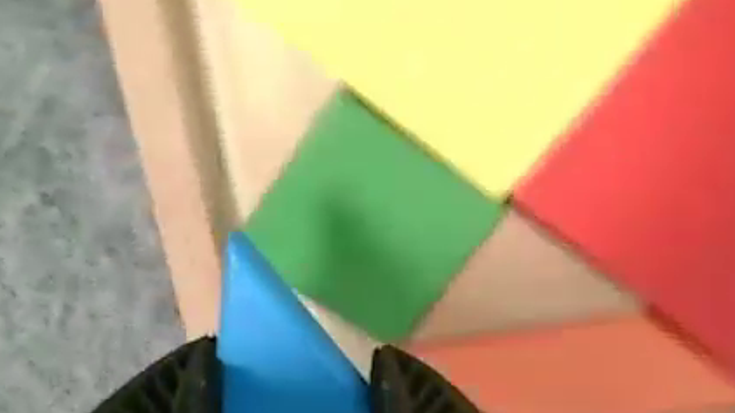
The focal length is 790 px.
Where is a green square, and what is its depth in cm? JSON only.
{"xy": [364, 220], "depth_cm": 14.4}
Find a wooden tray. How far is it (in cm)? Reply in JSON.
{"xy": [138, 56], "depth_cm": 12.9}
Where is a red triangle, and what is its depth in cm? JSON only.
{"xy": [695, 175], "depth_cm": 13.8}
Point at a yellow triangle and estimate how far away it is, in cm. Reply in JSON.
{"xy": [488, 4], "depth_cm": 12.8}
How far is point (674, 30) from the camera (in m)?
0.127
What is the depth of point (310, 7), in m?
0.130
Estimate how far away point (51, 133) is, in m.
0.145
